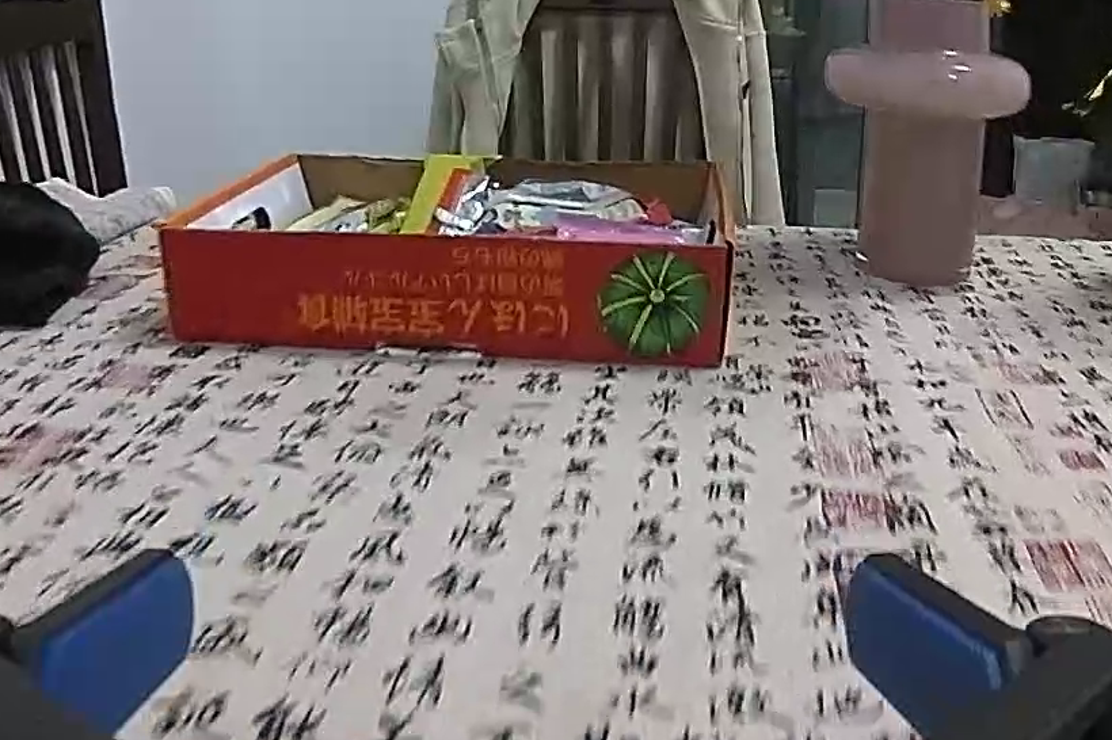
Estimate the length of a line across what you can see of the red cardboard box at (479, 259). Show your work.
Actual size ~ 31.3 cm
Edge pixels: (162, 253), (731, 265)
Size in pixels = sqrt((731 - 162)**2 + (265 - 253)**2) = 569 px
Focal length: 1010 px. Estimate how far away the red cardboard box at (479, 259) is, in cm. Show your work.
Depth = focal length * actual size / size in pixels = 1010 * 31.3 / 569 = 55.6 cm
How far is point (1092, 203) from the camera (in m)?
3.375
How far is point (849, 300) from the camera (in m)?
0.624
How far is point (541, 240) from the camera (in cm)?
51.1
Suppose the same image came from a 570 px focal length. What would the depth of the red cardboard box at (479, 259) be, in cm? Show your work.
Depth = focal length * actual size / size in pixels = 570 * 31.3 / 569 = 31.4 cm
